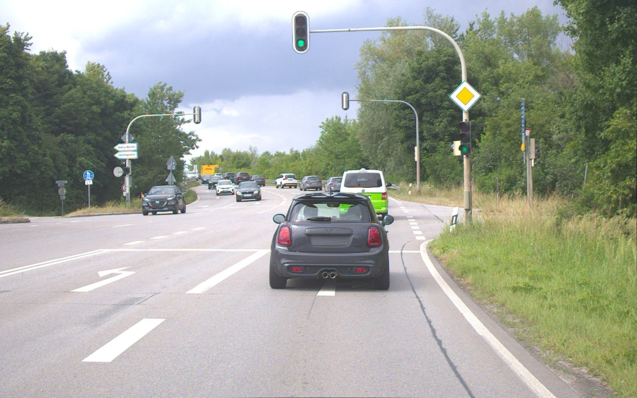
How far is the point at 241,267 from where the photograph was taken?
20671mm

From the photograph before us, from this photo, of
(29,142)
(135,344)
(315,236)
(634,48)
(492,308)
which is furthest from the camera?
(29,142)

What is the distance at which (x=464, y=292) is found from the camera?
16.3m

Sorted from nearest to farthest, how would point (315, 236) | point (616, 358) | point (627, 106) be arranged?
point (616, 358)
point (315, 236)
point (627, 106)

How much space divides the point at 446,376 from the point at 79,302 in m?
6.58

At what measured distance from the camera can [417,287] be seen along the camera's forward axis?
55.8 feet

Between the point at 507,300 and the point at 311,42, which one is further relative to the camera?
the point at 311,42

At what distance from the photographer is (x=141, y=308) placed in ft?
45.3

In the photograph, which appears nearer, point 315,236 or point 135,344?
point 135,344

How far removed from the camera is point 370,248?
1546cm

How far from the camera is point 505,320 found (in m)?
13.0

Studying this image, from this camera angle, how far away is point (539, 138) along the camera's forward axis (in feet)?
184

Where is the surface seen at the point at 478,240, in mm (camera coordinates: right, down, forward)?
(3696, 1040, 25866)

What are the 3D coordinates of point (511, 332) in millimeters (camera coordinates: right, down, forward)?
(2047, 1433, 11948)

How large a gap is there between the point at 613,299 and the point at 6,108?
59525mm

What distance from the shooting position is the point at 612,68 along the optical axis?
27.3 metres

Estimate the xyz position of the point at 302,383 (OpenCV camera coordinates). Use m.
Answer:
(-0.11, 1.44, 8.74)

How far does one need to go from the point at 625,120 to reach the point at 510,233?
3688mm

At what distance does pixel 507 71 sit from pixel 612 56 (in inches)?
2103

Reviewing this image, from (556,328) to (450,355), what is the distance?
5.84ft

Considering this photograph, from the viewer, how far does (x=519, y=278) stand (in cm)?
1690

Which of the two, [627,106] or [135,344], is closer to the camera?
[135,344]

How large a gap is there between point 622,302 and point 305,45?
17.2 meters
